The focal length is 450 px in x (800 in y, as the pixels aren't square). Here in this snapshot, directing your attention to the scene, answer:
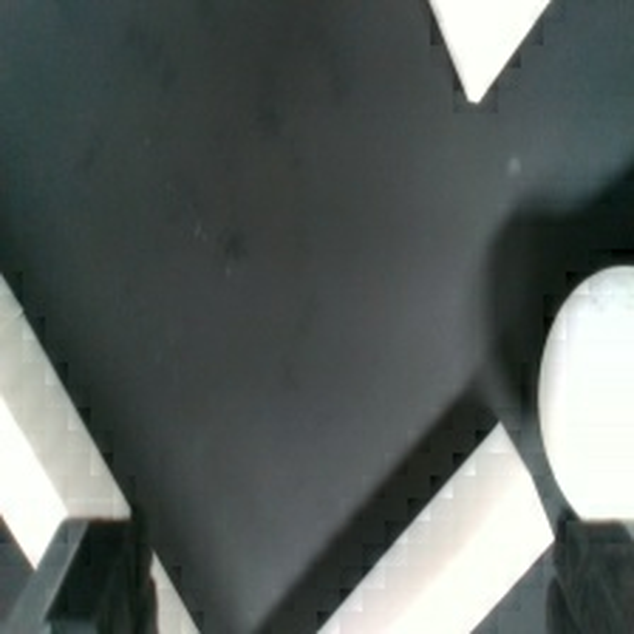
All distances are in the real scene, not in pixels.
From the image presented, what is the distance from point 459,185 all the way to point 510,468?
7.0 cm

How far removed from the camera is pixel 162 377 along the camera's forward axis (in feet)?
0.655

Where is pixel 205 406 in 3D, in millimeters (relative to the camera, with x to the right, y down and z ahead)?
(-53, 24, 202)

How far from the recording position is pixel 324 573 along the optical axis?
21.8 cm

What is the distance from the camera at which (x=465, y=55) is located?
171 mm

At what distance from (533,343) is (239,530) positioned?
0.145 metres

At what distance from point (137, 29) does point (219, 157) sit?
4.1 cm

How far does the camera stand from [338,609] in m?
0.221

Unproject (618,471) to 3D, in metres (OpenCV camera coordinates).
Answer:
(0.106, 0.032, 0.159)

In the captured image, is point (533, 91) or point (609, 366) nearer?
point (609, 366)

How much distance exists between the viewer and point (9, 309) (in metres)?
0.187

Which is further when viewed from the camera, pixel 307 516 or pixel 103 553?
pixel 307 516

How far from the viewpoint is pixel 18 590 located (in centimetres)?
21.4

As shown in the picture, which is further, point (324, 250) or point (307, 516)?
point (307, 516)

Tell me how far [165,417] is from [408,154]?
4.95 inches

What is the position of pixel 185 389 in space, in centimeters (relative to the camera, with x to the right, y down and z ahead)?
(-6.1, 2.0, 20.1)

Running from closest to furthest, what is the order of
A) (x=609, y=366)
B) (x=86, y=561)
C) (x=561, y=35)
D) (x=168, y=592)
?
1. (x=86, y=561)
2. (x=609, y=366)
3. (x=561, y=35)
4. (x=168, y=592)

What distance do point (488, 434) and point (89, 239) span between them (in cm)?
18.3

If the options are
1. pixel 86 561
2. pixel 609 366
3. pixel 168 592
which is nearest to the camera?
pixel 86 561

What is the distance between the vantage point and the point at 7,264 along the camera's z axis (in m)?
0.189

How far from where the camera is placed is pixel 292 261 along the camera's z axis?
193 mm

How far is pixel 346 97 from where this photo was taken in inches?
7.19

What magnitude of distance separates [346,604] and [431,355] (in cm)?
7.9
